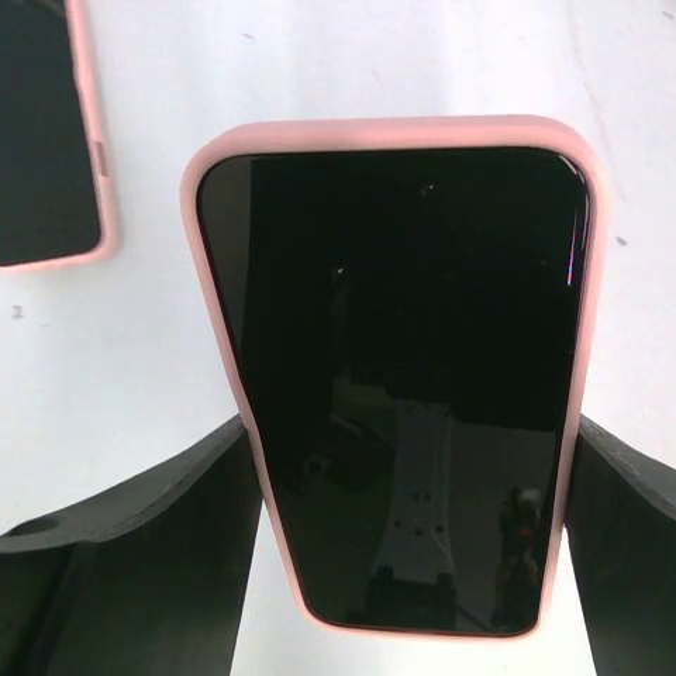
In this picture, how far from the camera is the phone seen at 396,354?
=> 10.6 cm, roughly.
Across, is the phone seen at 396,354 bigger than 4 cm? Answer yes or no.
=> yes
